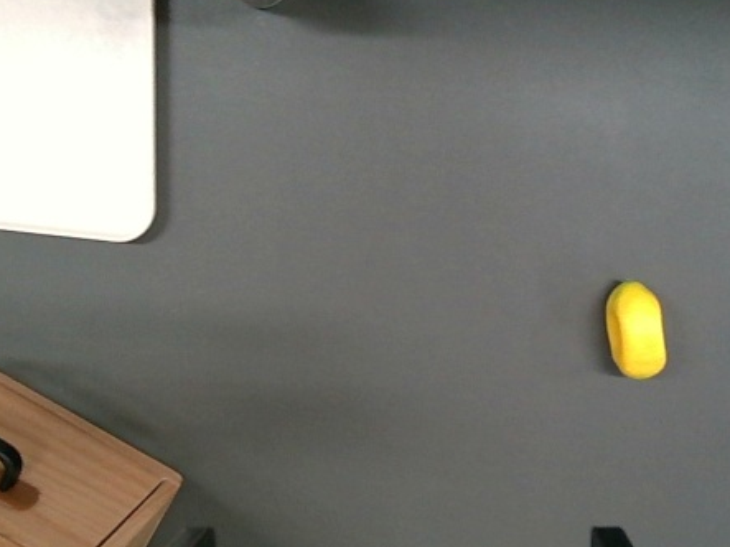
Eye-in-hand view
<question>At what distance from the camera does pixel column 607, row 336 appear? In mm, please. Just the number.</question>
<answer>549</answer>
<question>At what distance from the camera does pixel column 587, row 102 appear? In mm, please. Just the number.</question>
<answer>519</answer>
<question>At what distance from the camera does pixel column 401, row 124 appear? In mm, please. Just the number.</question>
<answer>543</answer>
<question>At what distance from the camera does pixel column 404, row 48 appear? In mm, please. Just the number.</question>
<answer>532</answer>
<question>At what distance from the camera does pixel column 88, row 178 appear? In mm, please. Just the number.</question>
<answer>586</answer>
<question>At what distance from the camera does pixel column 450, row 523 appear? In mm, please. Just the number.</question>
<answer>601</answer>
